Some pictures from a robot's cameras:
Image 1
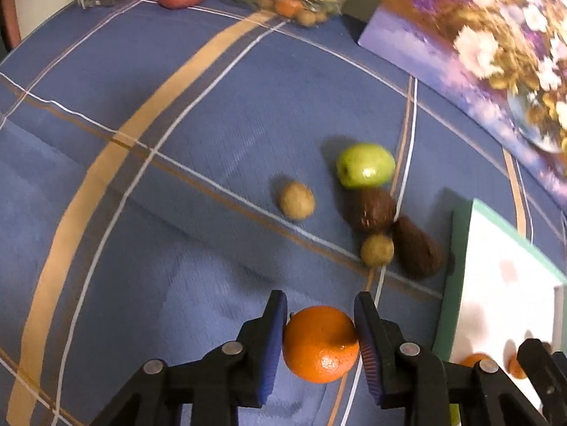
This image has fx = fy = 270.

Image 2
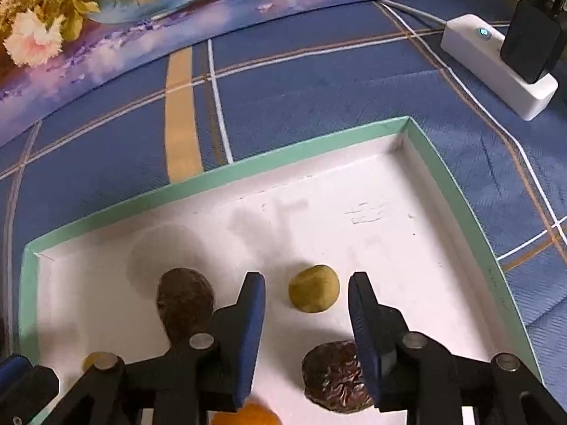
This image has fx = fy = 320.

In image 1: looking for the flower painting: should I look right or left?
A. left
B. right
B. right
